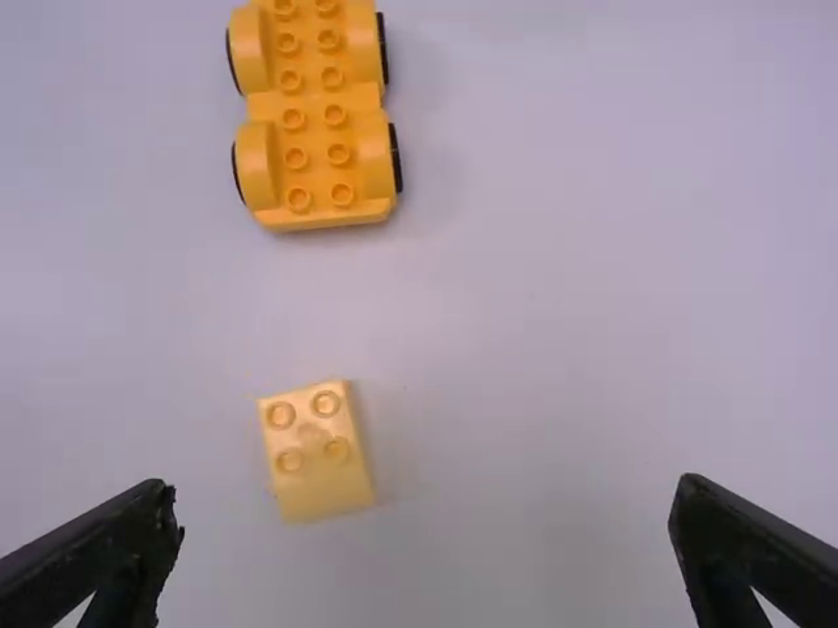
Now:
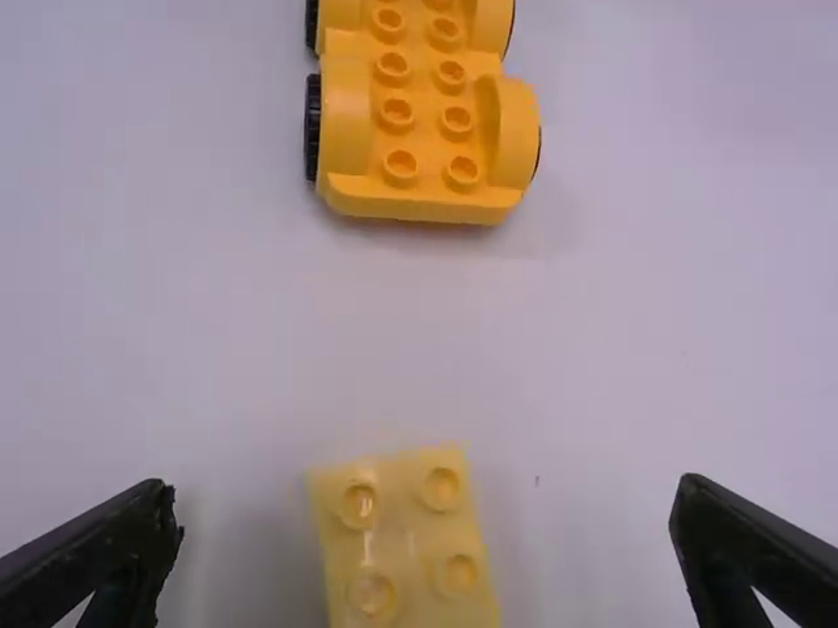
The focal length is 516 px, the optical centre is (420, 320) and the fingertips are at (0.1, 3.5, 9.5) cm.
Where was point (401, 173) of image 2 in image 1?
[297, 205]
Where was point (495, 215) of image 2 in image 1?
[374, 217]
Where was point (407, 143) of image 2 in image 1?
[305, 178]
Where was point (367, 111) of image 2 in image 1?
[266, 167]
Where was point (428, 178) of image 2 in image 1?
[320, 202]
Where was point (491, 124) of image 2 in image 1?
[357, 156]
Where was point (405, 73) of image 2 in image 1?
[299, 124]
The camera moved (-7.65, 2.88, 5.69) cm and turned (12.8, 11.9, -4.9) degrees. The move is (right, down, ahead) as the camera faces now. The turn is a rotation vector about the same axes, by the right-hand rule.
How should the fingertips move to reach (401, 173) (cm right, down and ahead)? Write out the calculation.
Match in image 1: (297, 205)
Lens distortion: small
With the camera's turn undone = (297, 205) rotated by (-12.8, -11.9, 4.9) degrees = (187, 303)
Parallax in x = 187 - 401 = -214 px
Pixels from centre = 187 - 420 = -233 px
Depth = (focal length * move right - pixels from centre * move ahead) / parallax = (516 * (-7.65) - (-233) * 5.69) / (-214) = (-3947.4 - (-1325.77)) / (-214) = -2621.63 / (-214) = 12.3 cm
Right of the camera = (x - centre x) * depth / focal length = (401 - 420) * 12.3 / 516 = -0.5 cm
Down from the camera = (y - centre y) * depth / focal length = (173 - 320) * 12.3 / 516 = -3.5 cm
Offset = (right, down, depth) - fingertips = (-0.5, -3.5, 12.3) - (0.1, 3.5, 9.5) = (-0.6, -7.0, 2.8) cm
Between the fingers? no
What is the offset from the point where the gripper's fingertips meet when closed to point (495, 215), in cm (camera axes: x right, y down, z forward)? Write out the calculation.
Match in image 1: (374, 217)
Lens distortion: small
With the camera's turn undone = (374, 217) rotated by (-12.8, -11.9, 4.9) degrees = (268, 324)
Parallax in x = 268 - 495 = -227 px
Pixels from centre = 268 - 420 = -152 px
Depth = (focal length * move right - pixels from centre * move ahead) / parallax = (516 * (-7.65) - (-152) * 5.69) / (-227) = (-3947.4 - (-864.88)) / (-227) = -3082.52 / (-227) = 13.6 cm
Right of the camera = (x - centre x) * depth / focal length = (495 - 420) * 13.6 / 516 = 2.0 cm
Down from the camera = (y - centre y) * depth / focal length = (215 - 320) * 13.6 / 516 = -2.8 cm
Offset = (right, down, depth) - fingertips = (2.0, -2.8, 13.6) - (0.1, 3.5, 9.5) = (1.9, -6.3, 4.1) cm
Between the fingers? no
